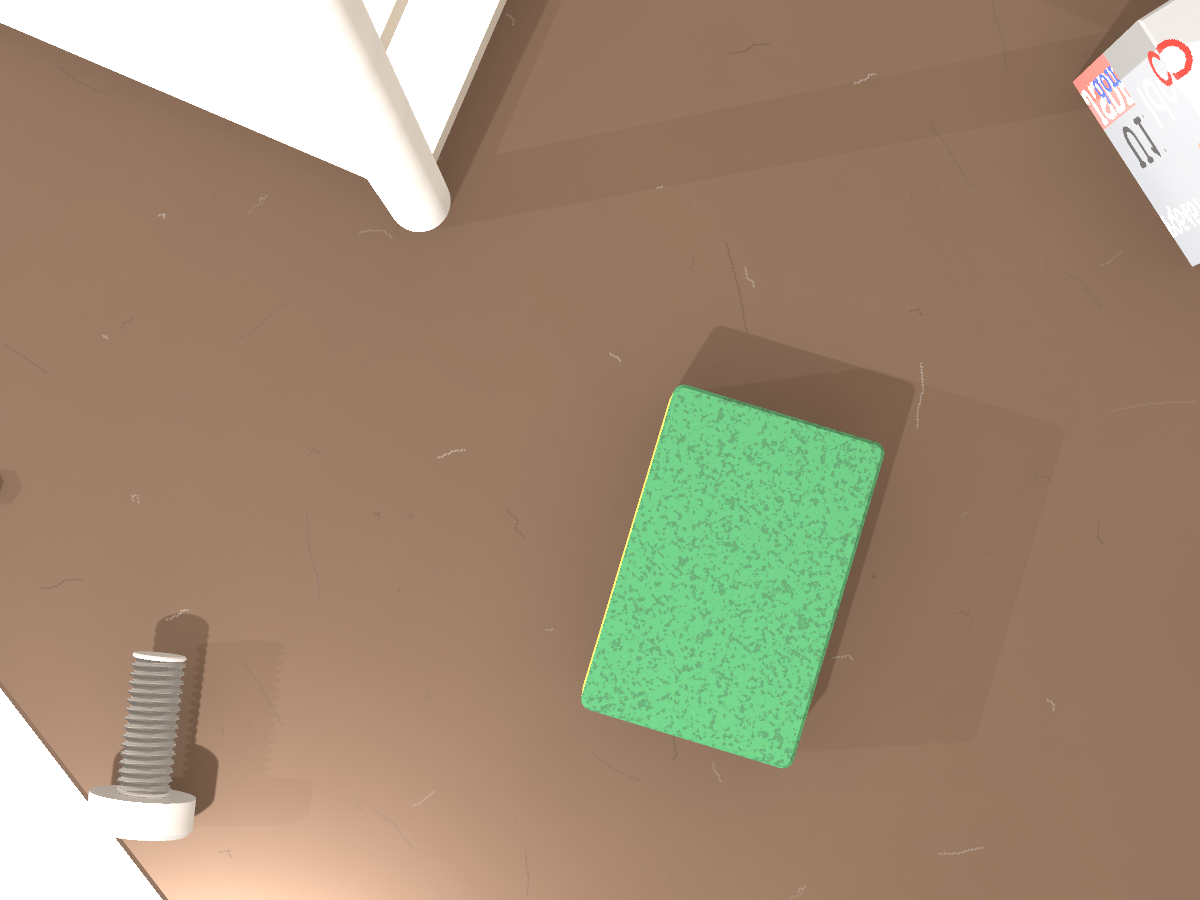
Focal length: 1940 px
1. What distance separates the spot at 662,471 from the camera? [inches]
21.3 in
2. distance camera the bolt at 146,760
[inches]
21.9 in
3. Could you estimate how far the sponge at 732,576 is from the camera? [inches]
21.3 in
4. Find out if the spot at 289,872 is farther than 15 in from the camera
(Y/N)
Y
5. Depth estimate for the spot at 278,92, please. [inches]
22.5 in
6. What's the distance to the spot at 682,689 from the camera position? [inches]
21.3 in
